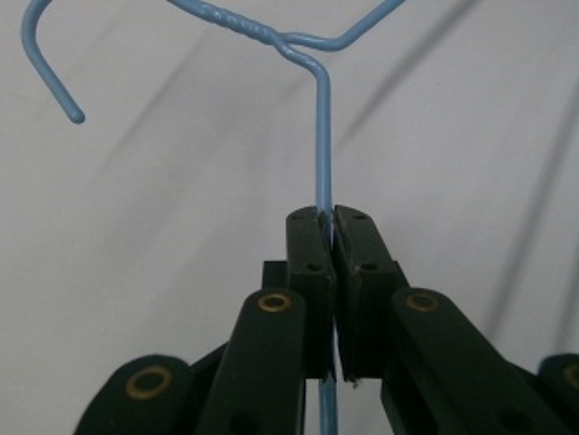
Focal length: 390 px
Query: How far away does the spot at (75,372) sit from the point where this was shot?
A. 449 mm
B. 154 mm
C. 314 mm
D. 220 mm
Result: B
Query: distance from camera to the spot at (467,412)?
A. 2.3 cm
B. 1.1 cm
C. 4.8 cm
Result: C
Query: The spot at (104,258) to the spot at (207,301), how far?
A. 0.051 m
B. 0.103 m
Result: A
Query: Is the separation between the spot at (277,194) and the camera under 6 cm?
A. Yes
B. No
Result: B
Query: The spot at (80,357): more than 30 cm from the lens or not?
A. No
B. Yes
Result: A
